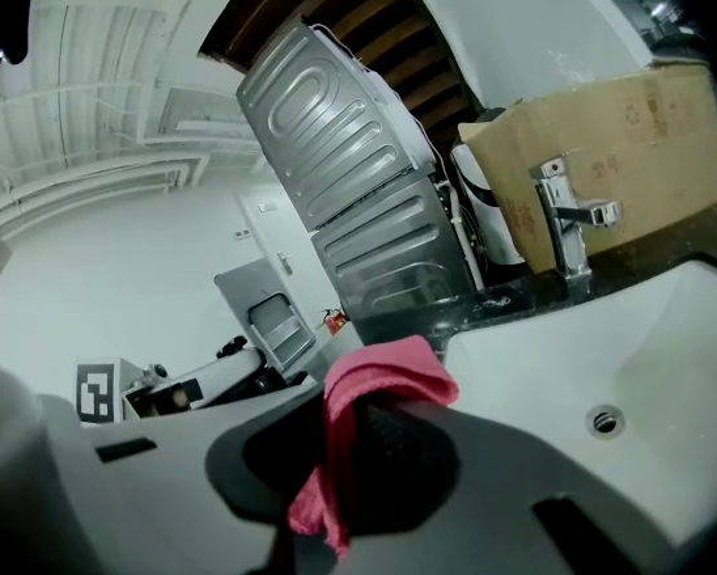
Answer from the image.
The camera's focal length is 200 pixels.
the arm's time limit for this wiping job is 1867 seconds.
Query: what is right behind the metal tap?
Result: a big cardboard box is right behind the tap.
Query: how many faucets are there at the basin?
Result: there's one faucet.
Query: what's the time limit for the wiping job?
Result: the time limit is 1867 seconds.
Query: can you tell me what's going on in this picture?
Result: a gripper is holding a pink cloth beside a white sink, with a cardboard box, a tall metal panel and a white door in the background.
Query: Which of these is closer to the viewer: the cloth at (378, 377) or pixel (304, 295)? Answer in a sentence.
Result: The nearer one is the cloth at (378, 377).
